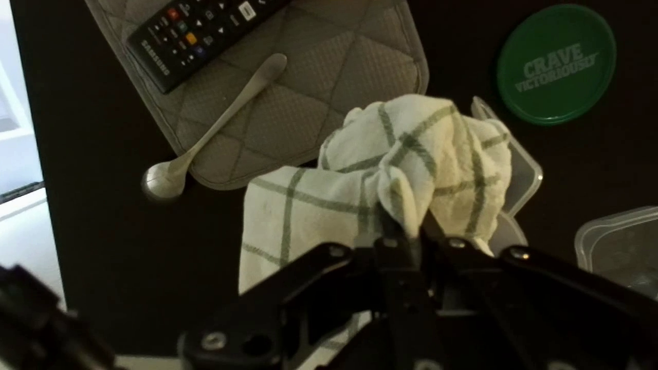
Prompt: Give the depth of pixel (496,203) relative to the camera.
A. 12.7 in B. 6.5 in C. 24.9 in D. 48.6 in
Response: B.

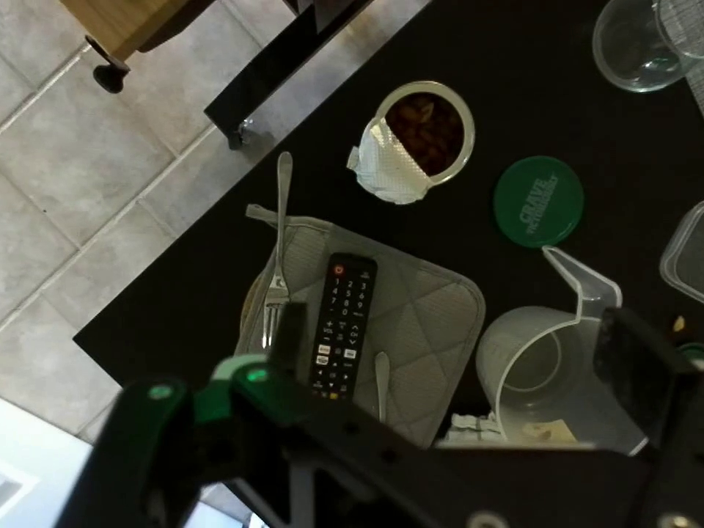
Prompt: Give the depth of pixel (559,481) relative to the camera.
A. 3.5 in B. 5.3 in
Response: A.

